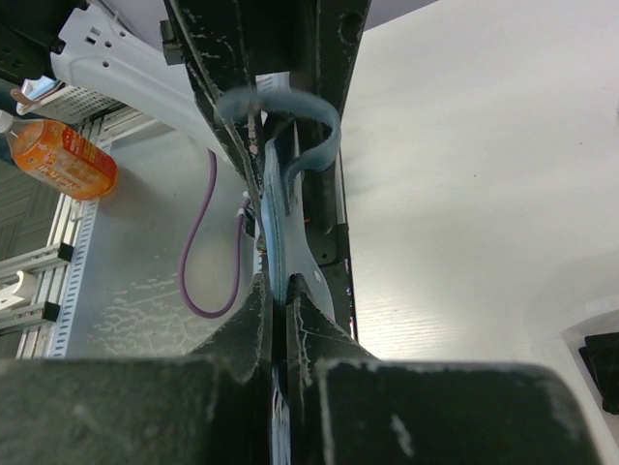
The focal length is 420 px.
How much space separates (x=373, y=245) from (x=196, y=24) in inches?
15.34

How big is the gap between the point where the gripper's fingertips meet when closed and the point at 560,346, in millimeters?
287

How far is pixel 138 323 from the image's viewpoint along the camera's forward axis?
1.919ft

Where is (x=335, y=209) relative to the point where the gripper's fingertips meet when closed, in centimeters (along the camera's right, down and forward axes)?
(4.1, -4.5, 37.1)

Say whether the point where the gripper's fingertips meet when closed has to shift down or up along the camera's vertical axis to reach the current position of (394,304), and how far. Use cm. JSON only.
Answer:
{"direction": "down", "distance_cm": 5.9}

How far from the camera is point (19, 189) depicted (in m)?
2.528

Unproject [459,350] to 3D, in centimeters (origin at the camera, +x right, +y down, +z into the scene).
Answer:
(14.3, 11.2, 40.7)

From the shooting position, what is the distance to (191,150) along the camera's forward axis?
2.275 feet

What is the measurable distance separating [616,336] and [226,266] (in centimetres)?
42.1

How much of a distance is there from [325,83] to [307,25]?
1.9 centimetres

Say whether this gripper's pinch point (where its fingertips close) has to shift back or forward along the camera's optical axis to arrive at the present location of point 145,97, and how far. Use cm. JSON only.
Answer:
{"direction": "forward", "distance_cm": 22.3}

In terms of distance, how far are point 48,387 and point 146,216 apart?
689mm

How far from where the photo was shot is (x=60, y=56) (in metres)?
0.341

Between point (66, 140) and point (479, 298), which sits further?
point (66, 140)

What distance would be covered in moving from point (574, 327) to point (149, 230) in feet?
1.868

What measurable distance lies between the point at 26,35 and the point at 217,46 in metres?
0.305

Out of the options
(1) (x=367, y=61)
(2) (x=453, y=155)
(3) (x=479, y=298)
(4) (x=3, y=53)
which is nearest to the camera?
(4) (x=3, y=53)

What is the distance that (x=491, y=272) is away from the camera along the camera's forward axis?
1.388ft

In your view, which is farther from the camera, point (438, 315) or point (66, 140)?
point (66, 140)

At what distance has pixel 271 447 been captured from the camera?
0.222 ft

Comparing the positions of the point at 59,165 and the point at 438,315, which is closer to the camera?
the point at 438,315

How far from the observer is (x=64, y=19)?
34.9cm

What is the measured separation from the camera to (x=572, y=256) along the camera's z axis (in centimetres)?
40.0

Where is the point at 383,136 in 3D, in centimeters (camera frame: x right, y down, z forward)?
(9.5, -12.4, 54.6)

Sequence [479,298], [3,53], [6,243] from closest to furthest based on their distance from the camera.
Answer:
[3,53] → [479,298] → [6,243]

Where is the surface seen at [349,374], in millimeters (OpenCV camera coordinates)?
(3, 11, 33)

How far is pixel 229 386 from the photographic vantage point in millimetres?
40
